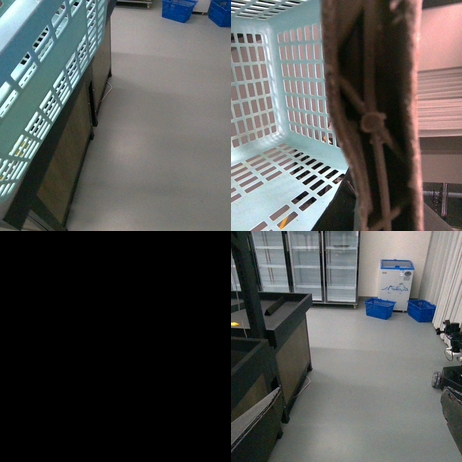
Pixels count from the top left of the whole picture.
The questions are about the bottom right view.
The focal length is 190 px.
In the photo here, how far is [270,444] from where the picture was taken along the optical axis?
0.085m

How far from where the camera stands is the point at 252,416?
75 mm

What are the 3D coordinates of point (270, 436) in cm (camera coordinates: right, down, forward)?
(-3.5, 4.1, 8.5)

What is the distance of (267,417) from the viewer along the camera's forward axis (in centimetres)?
8.2

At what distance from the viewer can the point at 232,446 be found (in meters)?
0.062

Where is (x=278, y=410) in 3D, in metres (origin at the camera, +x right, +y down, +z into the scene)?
(-0.034, 0.032, 0.094)

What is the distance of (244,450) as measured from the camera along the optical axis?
0.068 meters

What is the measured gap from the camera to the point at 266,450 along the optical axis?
83mm

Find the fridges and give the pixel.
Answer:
(308, 264)

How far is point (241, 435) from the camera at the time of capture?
0.067 meters

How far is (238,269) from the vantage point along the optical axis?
2.454 ft
